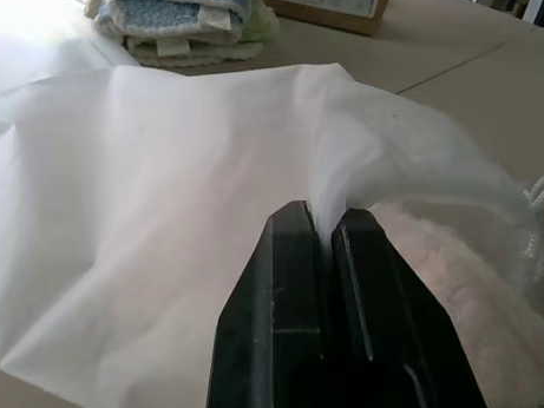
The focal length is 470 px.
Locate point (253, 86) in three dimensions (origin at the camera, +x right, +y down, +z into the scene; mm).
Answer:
(-6, -39, 153)

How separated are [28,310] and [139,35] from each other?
0.261m

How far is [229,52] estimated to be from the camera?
373 mm

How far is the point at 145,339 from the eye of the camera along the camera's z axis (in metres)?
0.110

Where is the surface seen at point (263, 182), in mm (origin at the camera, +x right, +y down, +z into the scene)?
(-2, -6, 124)

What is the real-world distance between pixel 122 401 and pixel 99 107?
0.360 feet

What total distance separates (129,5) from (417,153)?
0.972 ft

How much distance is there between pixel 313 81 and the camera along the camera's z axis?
0.149 metres

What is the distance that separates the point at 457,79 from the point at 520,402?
1.127 feet

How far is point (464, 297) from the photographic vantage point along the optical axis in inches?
5.01

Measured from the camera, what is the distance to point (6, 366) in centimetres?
12.6

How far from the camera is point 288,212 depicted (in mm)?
86

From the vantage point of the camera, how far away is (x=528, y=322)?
13.5cm

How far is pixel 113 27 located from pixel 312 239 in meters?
0.321

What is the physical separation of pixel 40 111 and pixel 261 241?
132mm

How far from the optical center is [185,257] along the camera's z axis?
0.385ft

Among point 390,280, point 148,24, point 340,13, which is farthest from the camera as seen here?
point 340,13

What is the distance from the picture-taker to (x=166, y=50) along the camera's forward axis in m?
0.348

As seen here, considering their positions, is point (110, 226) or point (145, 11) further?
point (145, 11)

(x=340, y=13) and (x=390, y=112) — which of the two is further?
(x=340, y=13)

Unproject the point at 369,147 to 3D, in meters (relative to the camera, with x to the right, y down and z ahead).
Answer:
(0.022, -0.012, 0.103)

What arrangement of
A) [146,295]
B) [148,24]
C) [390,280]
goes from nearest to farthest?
[390,280] → [146,295] → [148,24]

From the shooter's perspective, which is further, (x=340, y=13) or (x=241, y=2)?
(x=340, y=13)
